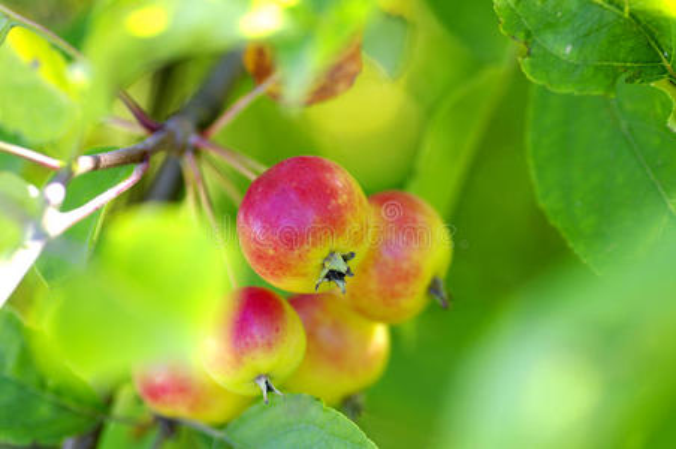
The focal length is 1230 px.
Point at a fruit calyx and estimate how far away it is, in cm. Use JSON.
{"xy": [335, 270], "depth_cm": 24.6}
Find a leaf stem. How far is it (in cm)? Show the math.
Location: (81, 213)
Edge pixels: (45, 229), (148, 165)
Apparent span = sqrt((148 - 45)^2 + (229 - 165)^2) = 121 px
Physical span: about 2.1 cm
Depth = focal length * physical span / apparent span = 1230 * 2.1 / 121 = 21.3 cm
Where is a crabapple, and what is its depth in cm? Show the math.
Location: (304, 225)
Edge pixels: (281, 288), (326, 160)
Apparent span = sqrt((326 - 281)^2 + (288 - 160)^2) = 136 px
Physical span: about 2.7 cm
Depth = focal length * physical span / apparent span = 1230 * 2.7 / 136 = 24.4 cm
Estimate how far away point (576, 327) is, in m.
0.188
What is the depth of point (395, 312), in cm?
27.3
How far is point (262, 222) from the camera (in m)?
0.244
